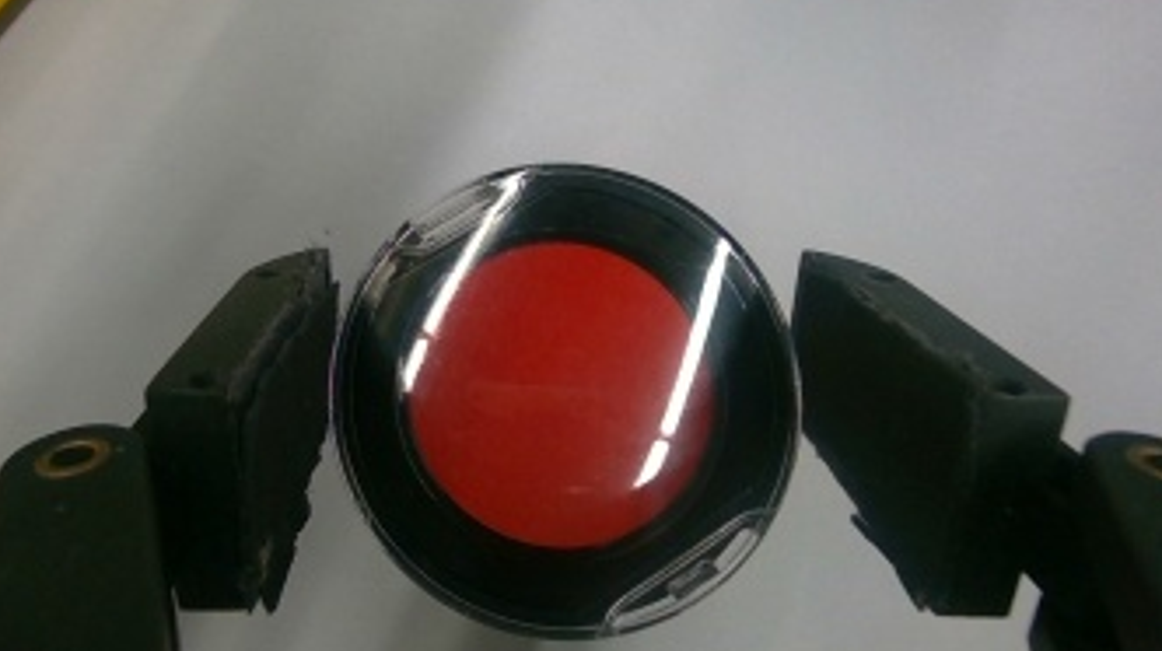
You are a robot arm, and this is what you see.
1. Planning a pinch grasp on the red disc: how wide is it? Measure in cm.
Approx. 3.3cm
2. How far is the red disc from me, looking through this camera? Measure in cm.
Approx. 8.4cm
